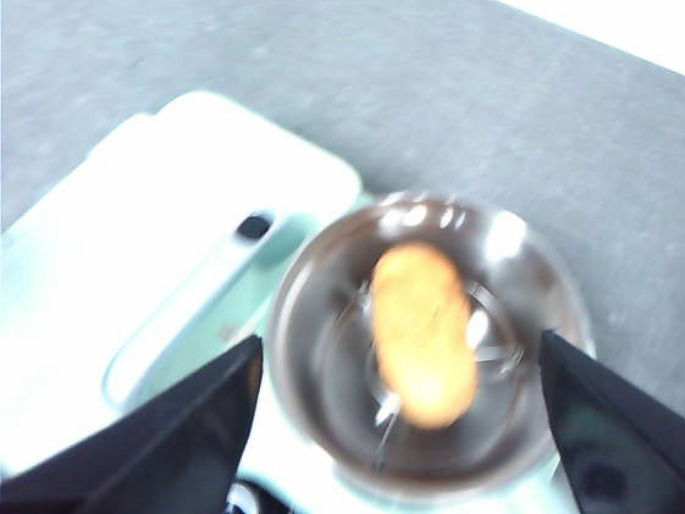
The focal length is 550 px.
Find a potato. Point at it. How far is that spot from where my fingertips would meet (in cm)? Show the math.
Where the fingertips would meet: at (404, 351), depth ≈ 12.3 cm
Potato: at (419, 300), depth ≈ 27.6 cm
Ahead = object depth - fingertip depth = 27.6 - 12.3 = 15.3 cm
Right of the fingertips ≈ 0.9 cm
Down from the fingertips ≈ 1.2 cm
Distance = sqrt(ahead^2 + right^2 + down^2) = sqrt(15.3^2 + 0.9^2 + 1.2^2) = 15.4 cm
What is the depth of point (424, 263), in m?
0.289
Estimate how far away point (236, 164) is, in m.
0.368
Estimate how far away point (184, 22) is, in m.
0.560
